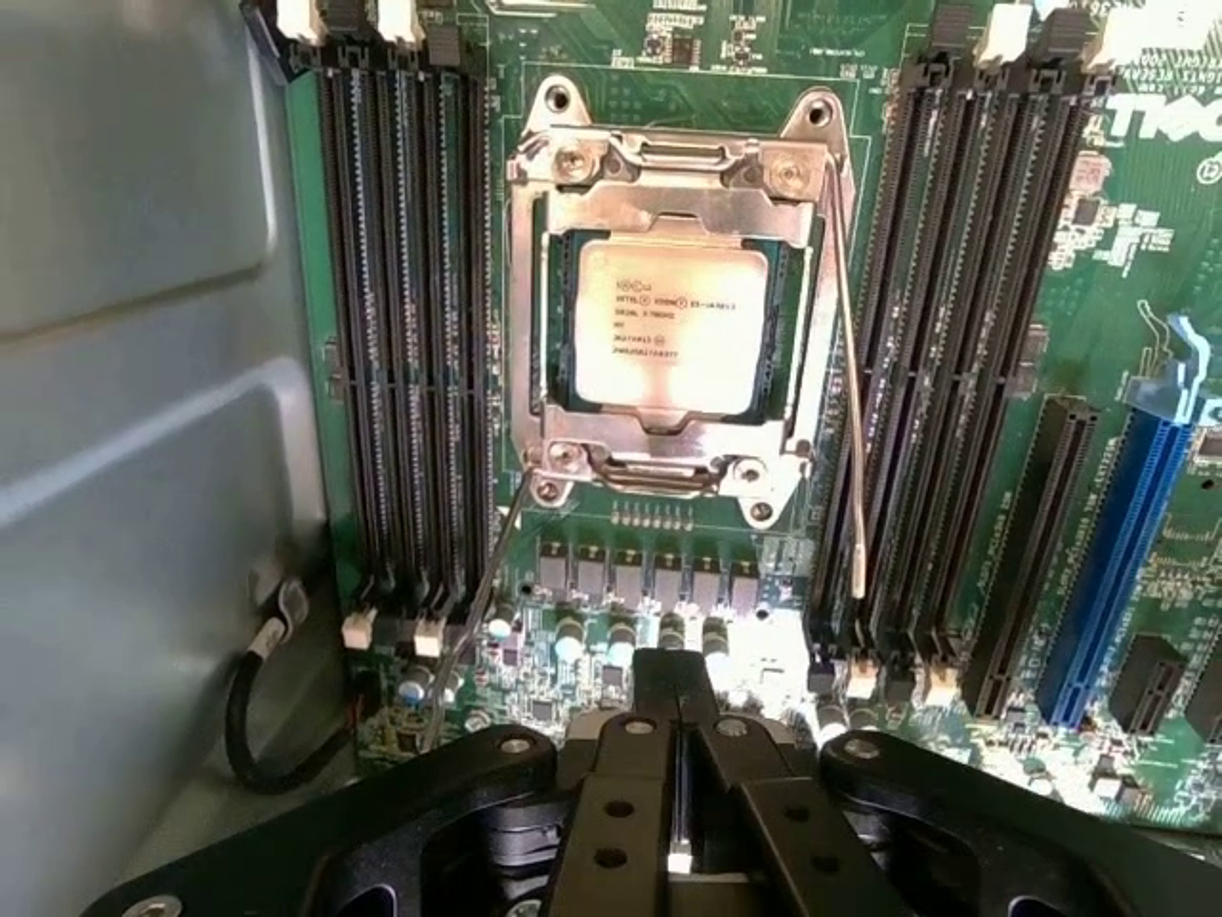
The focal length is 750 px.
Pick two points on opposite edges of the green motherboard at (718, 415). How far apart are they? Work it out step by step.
True size ≈ 21.0 cm
Endpoints: (317, 415), (1207, 415)
Size in pixels = 1207 - 317 = 890 px
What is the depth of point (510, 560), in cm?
21.1
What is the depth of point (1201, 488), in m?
0.183
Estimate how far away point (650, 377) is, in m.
0.177
